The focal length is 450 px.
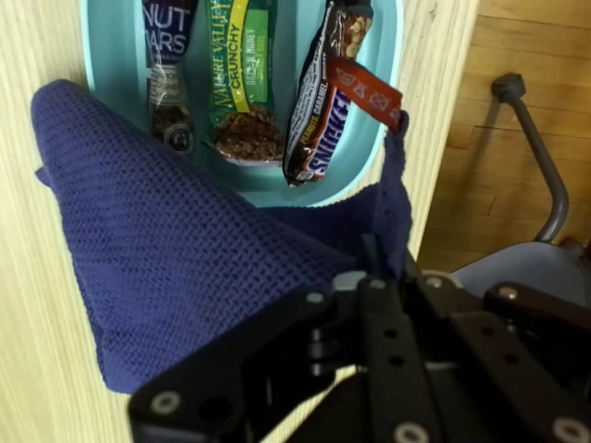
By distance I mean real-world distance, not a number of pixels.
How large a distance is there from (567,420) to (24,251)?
0.407m

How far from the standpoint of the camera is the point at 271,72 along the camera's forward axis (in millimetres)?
279

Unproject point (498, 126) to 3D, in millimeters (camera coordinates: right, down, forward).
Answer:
(482, -226, 1060)

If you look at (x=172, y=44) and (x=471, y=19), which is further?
(x=471, y=19)

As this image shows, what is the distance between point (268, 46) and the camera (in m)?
0.269

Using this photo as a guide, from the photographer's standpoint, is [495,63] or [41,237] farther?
[495,63]

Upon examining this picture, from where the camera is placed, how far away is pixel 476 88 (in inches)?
39.94

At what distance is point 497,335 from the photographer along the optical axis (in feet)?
0.311

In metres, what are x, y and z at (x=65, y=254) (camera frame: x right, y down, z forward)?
(-0.192, 0.027, 0.378)

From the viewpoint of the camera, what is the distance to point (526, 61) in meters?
0.981

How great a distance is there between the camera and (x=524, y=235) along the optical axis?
121.1 centimetres

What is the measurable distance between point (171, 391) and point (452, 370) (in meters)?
0.057

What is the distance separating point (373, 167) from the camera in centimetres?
33.7

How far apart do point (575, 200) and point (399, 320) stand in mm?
1268

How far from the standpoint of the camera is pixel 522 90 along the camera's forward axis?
0.977 m

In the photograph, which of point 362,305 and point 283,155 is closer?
point 362,305

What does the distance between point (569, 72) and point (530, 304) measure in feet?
3.587

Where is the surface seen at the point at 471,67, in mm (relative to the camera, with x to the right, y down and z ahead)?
(391, -341, 991)

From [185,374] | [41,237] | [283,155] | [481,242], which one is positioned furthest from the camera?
[481,242]

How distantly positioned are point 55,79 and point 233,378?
291 mm

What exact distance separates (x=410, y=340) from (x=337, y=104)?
20.7cm

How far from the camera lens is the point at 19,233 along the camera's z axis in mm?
368

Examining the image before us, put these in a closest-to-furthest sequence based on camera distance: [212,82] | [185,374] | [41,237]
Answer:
1. [185,374]
2. [212,82]
3. [41,237]
